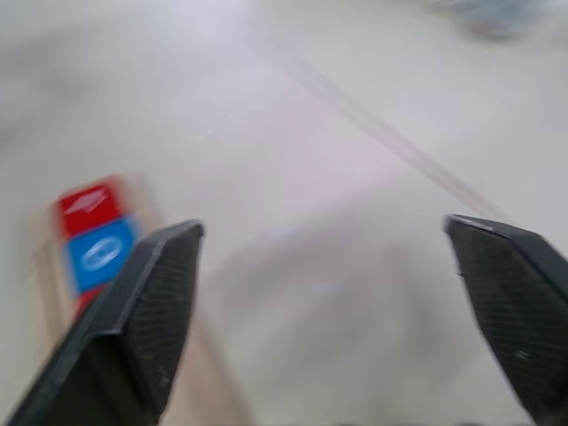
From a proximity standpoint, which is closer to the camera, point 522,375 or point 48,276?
point 522,375

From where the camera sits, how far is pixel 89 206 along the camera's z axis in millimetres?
192

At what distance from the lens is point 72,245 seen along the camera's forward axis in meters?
0.17

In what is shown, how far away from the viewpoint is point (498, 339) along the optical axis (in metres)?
0.08

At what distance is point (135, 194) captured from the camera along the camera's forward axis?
197 millimetres

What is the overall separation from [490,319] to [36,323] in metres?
0.17

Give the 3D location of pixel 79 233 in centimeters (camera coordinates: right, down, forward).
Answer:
(-10.3, 1.1, 17.9)

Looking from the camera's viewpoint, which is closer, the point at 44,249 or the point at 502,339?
the point at 502,339

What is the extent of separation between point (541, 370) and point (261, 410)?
9.5 cm

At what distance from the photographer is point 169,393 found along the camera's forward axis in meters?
0.07

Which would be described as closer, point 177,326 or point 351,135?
point 177,326

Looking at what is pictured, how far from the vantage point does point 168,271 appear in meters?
0.07

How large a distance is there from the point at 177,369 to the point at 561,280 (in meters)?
0.08

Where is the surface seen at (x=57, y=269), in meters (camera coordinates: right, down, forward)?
(-0.107, 0.027, 0.166)

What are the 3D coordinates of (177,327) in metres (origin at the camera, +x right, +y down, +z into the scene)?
(-0.023, 0.026, 0.079)

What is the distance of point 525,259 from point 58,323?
6.72 inches

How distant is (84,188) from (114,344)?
6.69 inches

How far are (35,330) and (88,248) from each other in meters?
0.04

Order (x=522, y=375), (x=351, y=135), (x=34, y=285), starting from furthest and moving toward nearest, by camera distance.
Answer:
(x=351, y=135) > (x=34, y=285) > (x=522, y=375)

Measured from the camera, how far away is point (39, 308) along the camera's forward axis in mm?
155

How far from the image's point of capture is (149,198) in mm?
195

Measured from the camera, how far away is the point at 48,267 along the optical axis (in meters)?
0.17

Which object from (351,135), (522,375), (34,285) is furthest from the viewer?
(351,135)
